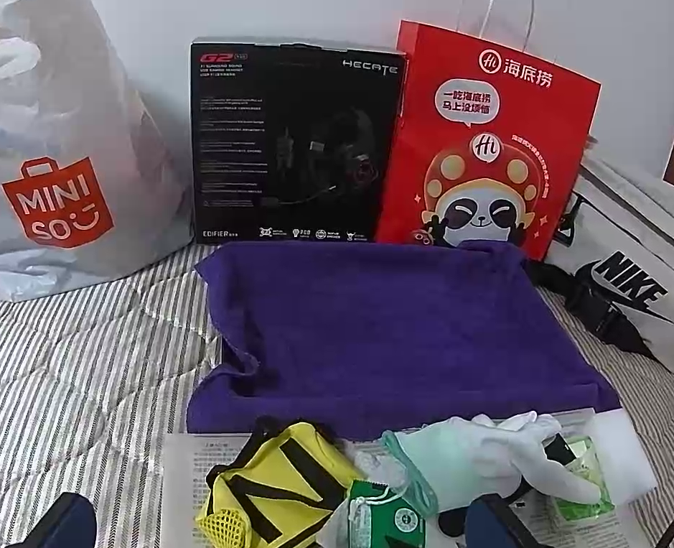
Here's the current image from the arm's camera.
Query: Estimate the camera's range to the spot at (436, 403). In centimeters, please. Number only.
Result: 30.8
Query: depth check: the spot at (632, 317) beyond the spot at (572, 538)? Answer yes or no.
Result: yes
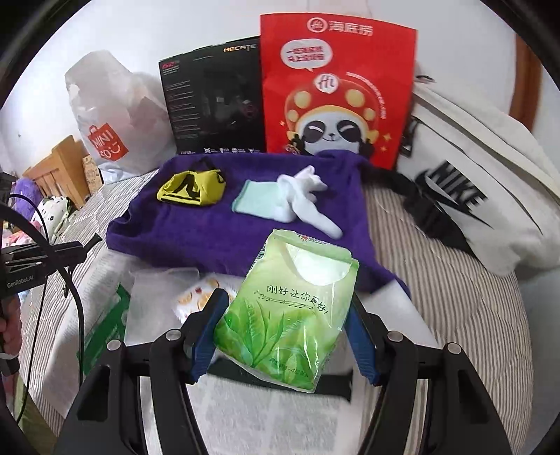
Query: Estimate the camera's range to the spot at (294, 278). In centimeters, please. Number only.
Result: 9.4
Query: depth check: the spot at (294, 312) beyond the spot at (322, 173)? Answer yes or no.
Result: no
